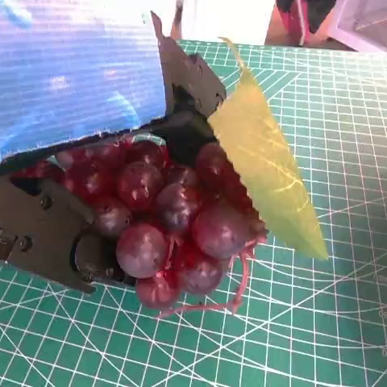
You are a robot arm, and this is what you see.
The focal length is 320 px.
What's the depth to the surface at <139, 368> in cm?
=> 14 cm
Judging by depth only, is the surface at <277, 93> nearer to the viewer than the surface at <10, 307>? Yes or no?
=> No
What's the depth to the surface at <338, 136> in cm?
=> 25 cm
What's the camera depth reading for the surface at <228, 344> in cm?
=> 15 cm
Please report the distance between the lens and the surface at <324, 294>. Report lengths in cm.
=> 17 cm
